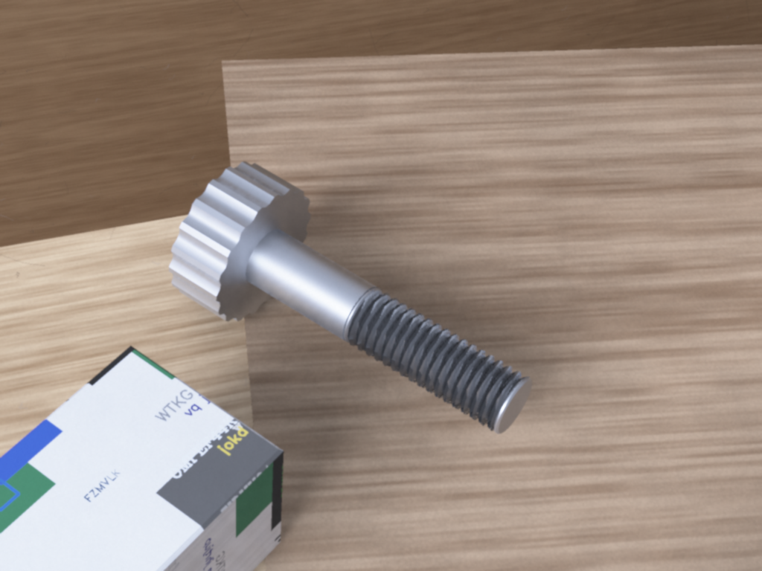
Q1. camera to the bolt at pixel (269, 256) distance pls
A1. 38.1 cm

Q2. What's the z-distance of the surface at (106, 511) from the camera?
A2. 31.5 cm

Q3. Is the surface at (77, 489) at a shallower depth than the surface at (594, 343)? Answer yes or no.
A3. yes

Q4. What distance is the surface at (187, 444) from the camera at?
A4. 32.7 cm

Q5. From this vantage point, how far off is the surface at (30, 73)?
A5. 81.5 cm

Q6. Can you tell how far the surface at (86, 194) is from the camera?
A6. 89.4 cm

